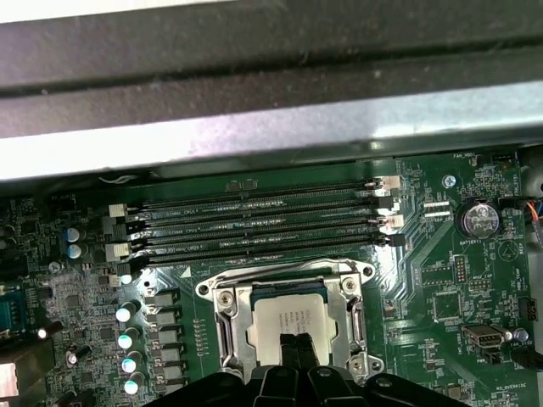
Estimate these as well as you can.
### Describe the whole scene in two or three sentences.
A green computer motherboard sits inside a metal chassis, with a processor in a silver socket frame near the bottom centre and long memory slots above it. A black gripper reaches in from the bottom edge, in front of the processor. A blurry grey metal edge runs across the top of the view.

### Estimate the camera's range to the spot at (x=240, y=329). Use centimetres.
18.6 cm

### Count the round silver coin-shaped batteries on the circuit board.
One

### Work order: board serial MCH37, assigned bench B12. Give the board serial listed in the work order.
MCH37

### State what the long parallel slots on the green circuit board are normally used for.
Holding memory modules (RAM)

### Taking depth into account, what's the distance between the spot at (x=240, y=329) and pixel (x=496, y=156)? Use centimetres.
17.7 cm

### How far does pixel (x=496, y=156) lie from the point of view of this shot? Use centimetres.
19.3 cm

